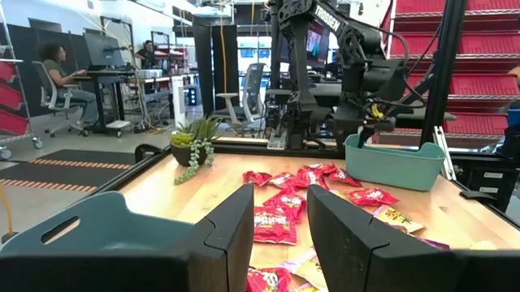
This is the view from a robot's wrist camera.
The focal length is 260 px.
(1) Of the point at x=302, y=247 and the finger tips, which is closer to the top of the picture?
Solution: The finger tips.
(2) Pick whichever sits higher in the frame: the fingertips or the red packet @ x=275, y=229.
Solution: The fingertips.
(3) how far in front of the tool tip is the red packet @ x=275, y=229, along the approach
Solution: 0.229m.
